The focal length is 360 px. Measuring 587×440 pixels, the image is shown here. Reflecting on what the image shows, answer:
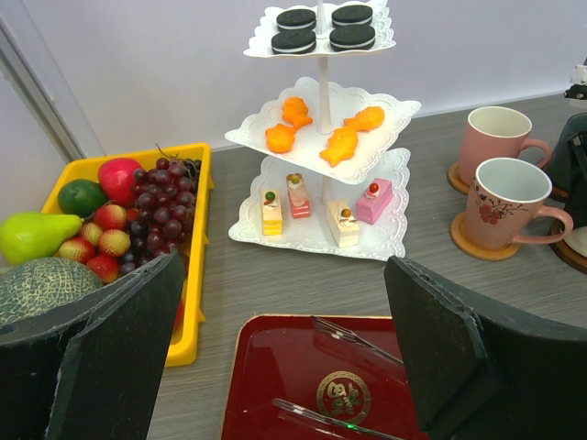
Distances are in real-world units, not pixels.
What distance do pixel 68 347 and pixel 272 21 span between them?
1.414 feet

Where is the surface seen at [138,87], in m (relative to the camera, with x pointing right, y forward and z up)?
(-0.272, 0.622, 0.234)

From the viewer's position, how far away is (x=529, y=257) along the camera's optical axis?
18.47 inches

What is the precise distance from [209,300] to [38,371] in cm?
42.0

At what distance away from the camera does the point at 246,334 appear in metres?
0.424

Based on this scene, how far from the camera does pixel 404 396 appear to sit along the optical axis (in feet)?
1.202

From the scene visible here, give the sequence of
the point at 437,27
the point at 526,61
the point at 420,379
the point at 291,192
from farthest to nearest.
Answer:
the point at 526,61 → the point at 437,27 → the point at 291,192 → the point at 420,379

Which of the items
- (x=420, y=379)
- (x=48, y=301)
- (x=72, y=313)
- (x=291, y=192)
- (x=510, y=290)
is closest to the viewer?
(x=72, y=313)

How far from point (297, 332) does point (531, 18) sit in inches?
27.32

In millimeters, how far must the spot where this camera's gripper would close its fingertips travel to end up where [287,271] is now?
345

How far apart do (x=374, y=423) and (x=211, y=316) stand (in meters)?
0.224

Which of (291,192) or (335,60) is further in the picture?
(335,60)

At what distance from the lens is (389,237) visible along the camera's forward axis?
1.636 ft

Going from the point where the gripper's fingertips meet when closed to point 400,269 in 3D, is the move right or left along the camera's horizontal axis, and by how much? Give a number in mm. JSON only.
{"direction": "right", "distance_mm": 43}

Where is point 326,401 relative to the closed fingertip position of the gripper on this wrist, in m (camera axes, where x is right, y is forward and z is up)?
(0.036, 0.221, -0.168)

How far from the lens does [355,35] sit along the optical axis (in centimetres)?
35.2

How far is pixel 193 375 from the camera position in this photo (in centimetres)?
40.4

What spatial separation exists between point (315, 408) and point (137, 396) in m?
0.306

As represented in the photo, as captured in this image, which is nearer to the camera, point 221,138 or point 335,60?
point 335,60

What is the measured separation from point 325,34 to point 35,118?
512mm

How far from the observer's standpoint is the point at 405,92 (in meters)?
0.709

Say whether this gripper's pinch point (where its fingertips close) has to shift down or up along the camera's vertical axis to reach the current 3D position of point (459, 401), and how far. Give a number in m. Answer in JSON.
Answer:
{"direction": "down", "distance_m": 0.026}

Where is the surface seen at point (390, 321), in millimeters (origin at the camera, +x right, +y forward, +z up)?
(110, 412, -114)

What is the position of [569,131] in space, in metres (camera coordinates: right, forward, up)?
(0.385, 0.499, 0.127)

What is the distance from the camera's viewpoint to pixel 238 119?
0.695 meters

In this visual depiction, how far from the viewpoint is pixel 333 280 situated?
0.474 m

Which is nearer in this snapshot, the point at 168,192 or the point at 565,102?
the point at 168,192
